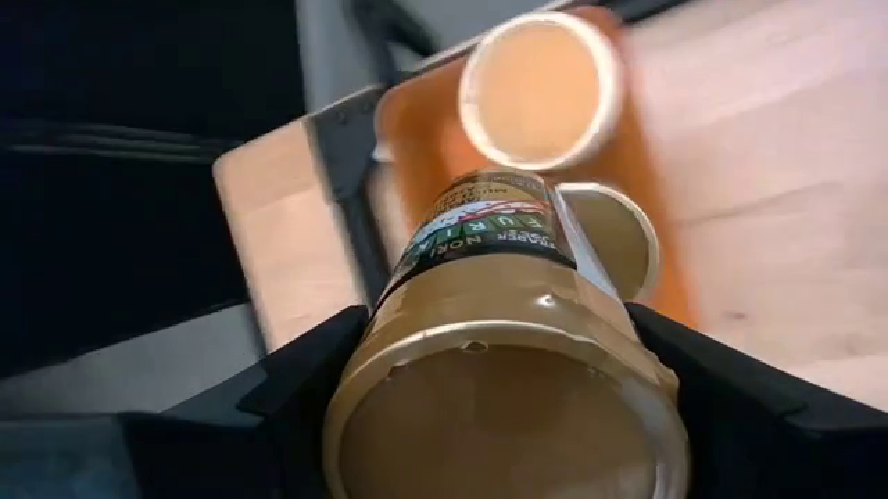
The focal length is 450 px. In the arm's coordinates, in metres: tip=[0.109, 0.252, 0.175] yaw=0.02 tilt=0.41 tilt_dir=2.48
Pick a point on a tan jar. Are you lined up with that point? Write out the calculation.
Tan jar: at (501, 345)
Where the gripper would land: (488, 332)
Error right in the image: about 0.011 m
Error up in the image: about 0.009 m (measured parallel to the ground, though from here the point appears below the landing spot)
Image right, in the arm's axes = (cos(yaw), sin(yaw)) = (cos(0.02), sin(0.02)) = (1.000, 0.020)
Image up, in the arm's axes = (-sin(yaw), cos(yaw)) = (-0.020, 1.000)
Move = error right * image right + error up * image up = 0.011 * (1.000, 0.020) + 0.009 * (-0.020, 1.000) = (0.011, 0.009) m
Goal = tip + move = (0.109, 0.252) + (0.011, 0.009) = (0.120, 0.261) m
Distance to move = sqrt(0.011^2 + 0.009^2) = 0.014 m
Lined up (within 0.02 m)? 0.014 < 0.02, so yes
